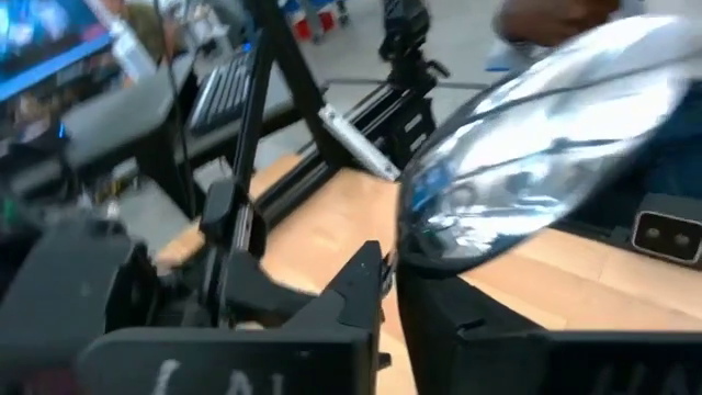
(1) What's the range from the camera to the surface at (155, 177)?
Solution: 72.1cm
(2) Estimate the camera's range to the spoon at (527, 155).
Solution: 7.6cm
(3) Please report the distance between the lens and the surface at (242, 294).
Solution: 17.0cm
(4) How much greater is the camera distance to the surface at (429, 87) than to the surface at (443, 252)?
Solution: 60.6cm
